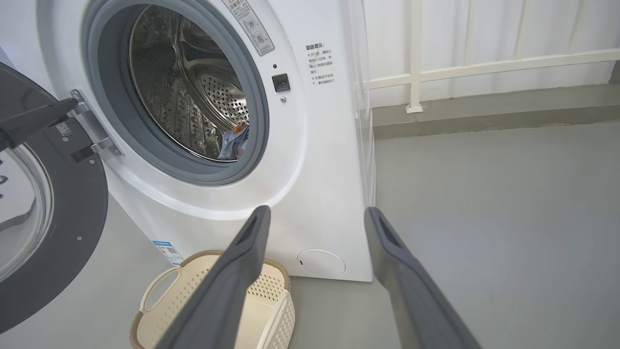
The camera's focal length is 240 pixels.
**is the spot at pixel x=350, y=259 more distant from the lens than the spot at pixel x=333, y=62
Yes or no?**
Yes

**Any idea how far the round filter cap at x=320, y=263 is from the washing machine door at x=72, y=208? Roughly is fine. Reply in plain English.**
Measured point to point, the round filter cap at x=320, y=263 and the washing machine door at x=72, y=208 are 461 millimetres apart.

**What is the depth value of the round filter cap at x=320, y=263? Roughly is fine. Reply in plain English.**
Relative to the camera, the round filter cap at x=320, y=263 sits at a depth of 490 millimetres.

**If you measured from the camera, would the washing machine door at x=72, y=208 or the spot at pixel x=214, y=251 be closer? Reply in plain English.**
Depth-wise, of the washing machine door at x=72, y=208 and the spot at pixel x=214, y=251, the nearer is the washing machine door at x=72, y=208.

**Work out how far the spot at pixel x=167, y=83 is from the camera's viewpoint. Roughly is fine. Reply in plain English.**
The distance from the camera to the spot at pixel x=167, y=83 comes out to 607 millimetres.

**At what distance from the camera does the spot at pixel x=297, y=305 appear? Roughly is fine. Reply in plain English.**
The picture puts the spot at pixel x=297, y=305 at a depth of 508 millimetres.

